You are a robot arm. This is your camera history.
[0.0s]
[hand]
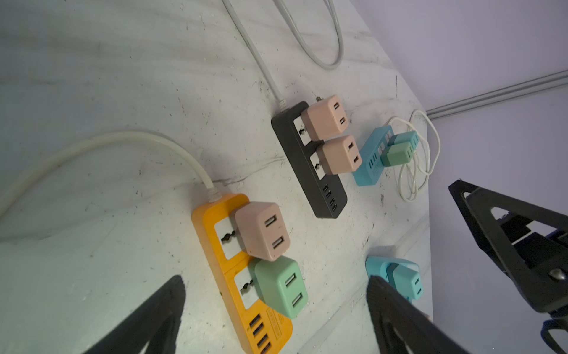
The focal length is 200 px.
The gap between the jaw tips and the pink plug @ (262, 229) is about 6 centimetres.
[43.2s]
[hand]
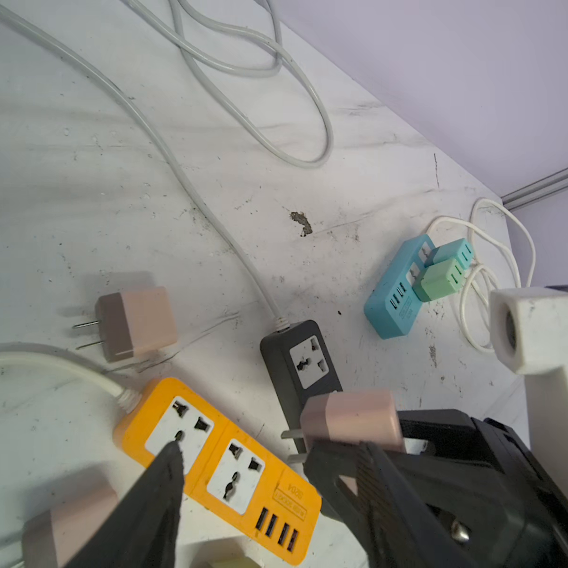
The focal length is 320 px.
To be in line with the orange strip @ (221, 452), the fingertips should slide 4 centimetres to the left.
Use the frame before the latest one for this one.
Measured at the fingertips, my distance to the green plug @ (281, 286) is 8 centimetres.
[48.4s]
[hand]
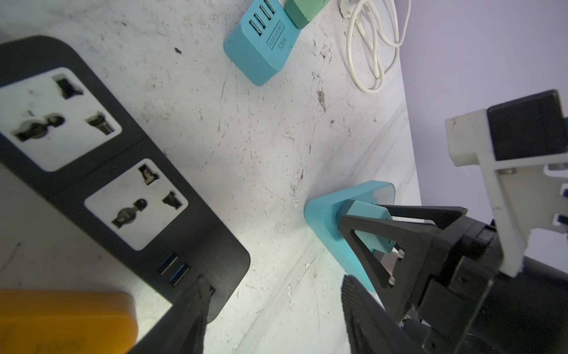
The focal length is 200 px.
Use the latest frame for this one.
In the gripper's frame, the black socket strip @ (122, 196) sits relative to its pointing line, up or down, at 3 centimetres up.
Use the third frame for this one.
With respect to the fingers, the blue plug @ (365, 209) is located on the right.
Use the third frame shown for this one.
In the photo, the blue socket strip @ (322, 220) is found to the right of the gripper.
